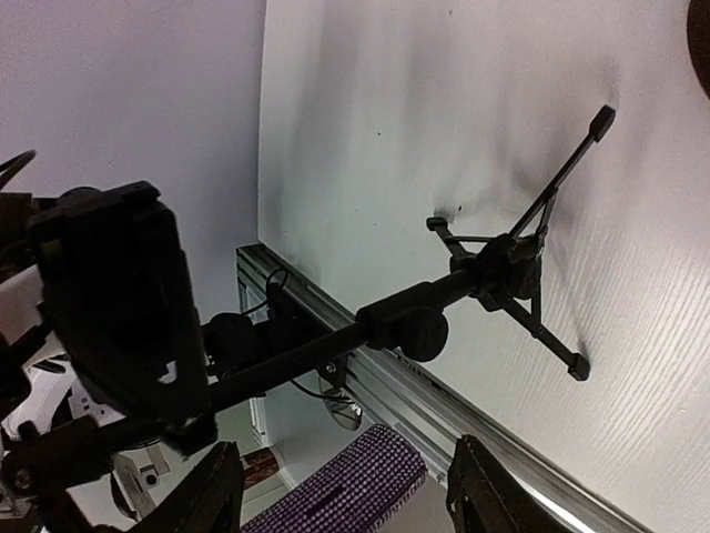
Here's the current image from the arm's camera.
What's the distance from my viewpoint to the spot at (586, 344)? A rough figure will do. Answer in a sentence.

It's 235 mm away.

distance camera the spot at (305, 279)
A rough figure will do. Answer in a sentence.

It's roughly 533 mm from the lens.

Which of the two, the spot at (466, 139) or the spot at (369, 451), is further from the camera? Answer in a sentence.

It's the spot at (466, 139).

Between the spot at (28, 328) and the spot at (656, 388), which is further from where the shot was taken? Answer in a sentence.

The spot at (656, 388) is more distant.

How far does the spot at (316, 98) lie from the point of view of this shot? A rough figure will do. Tell me briefly.

About 426 mm from the camera.

